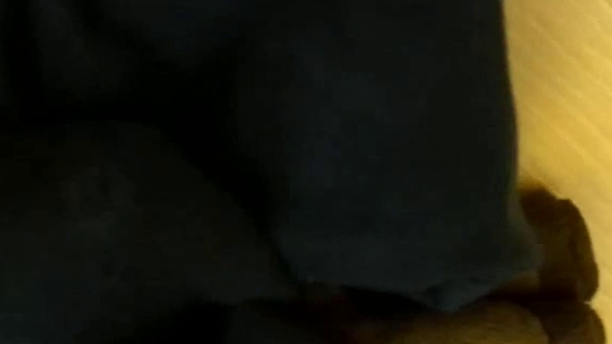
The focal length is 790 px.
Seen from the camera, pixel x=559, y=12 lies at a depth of 226 millimetres.
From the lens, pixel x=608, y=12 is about 225 millimetres away.
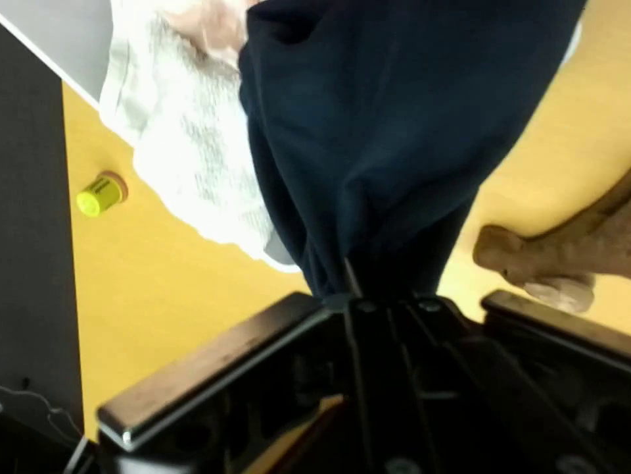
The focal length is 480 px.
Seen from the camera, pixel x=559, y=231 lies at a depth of 502 millimetres.
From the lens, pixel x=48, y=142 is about 1665 millimetres away.
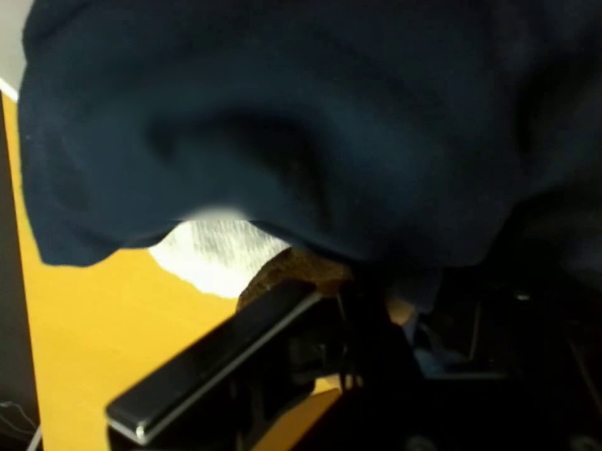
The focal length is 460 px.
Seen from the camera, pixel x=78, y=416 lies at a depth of 856 millimetres.
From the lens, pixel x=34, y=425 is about 2503 millimetres away.
